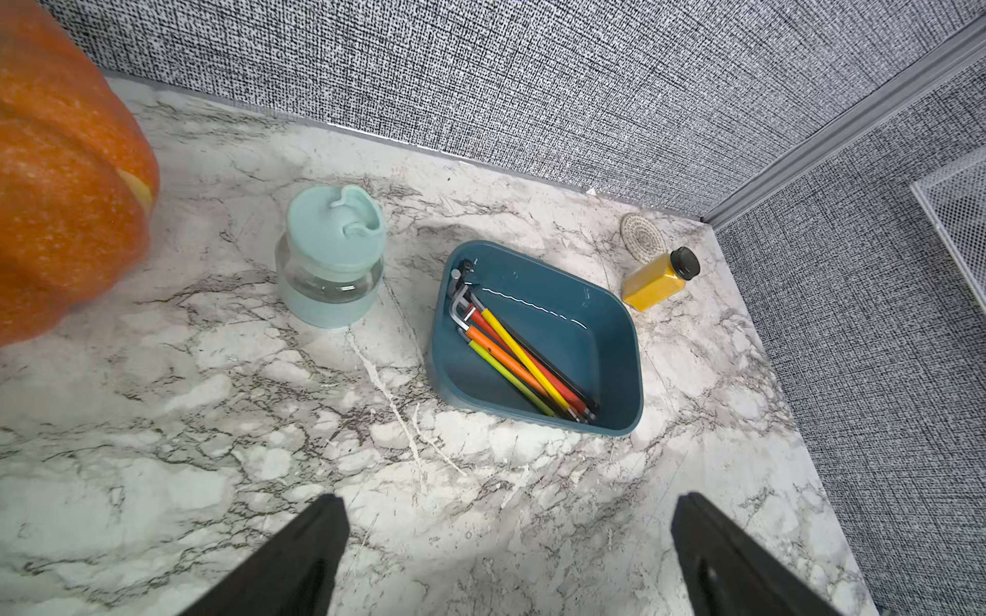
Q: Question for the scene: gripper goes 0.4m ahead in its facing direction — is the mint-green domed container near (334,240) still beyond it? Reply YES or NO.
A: NO
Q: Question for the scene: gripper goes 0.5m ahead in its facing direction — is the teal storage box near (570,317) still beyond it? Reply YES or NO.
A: NO
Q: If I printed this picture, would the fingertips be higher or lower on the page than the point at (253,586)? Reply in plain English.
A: The fingertips are higher in the picture.
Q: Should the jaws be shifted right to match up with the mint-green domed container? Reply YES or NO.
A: NO
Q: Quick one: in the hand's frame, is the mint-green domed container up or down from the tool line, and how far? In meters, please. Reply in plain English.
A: In the tool frame, the up-or-down offset from the tool line to the mint-green domed container is 0.023m up.
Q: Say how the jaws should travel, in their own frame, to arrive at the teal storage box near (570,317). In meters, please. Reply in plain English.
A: The TCP reaches the teal storage box near (570,317) after a tool-frame translation of 0.088m right, 0.120m down and 0.339m forward.
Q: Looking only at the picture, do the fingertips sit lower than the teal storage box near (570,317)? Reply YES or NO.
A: YES.
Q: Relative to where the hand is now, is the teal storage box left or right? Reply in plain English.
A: To reach the teal storage box, the hand has to go right.
